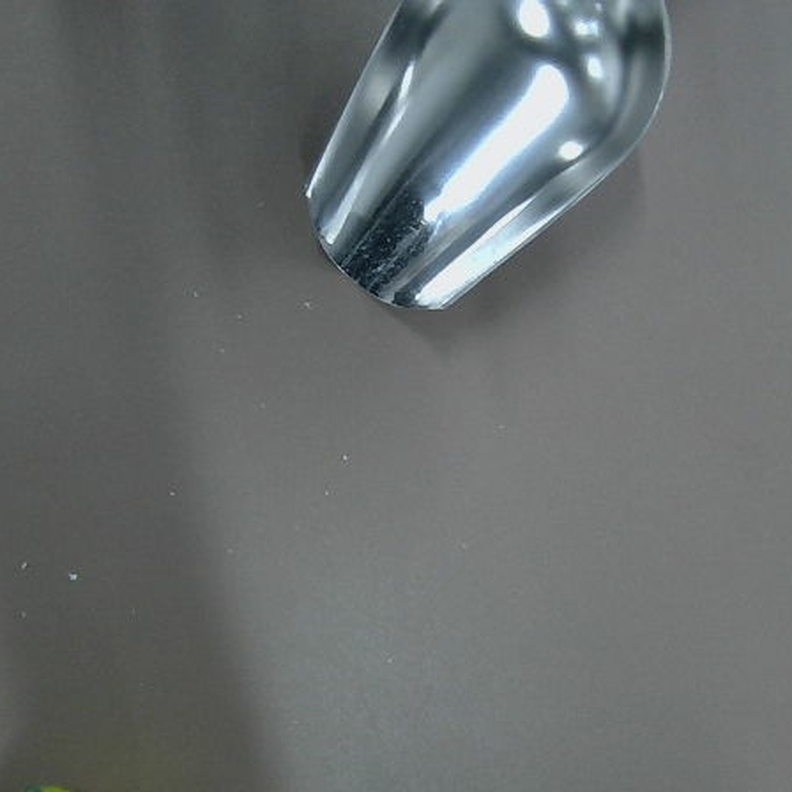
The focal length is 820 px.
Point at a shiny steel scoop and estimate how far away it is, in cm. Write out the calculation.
Position in the image: (492, 110)
Opposite edges: (364, 71), (595, 187)
Apparent size = sqrt((595 - 364)^2 + (187 - 71)^2) = 258 px
True size: about 9.5 cm
Depth = focal length * true size / apparent size = 820 * 9.5 / 258 = 30.2 cm
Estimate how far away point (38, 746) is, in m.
0.334
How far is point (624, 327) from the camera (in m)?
0.340
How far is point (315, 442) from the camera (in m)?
0.333
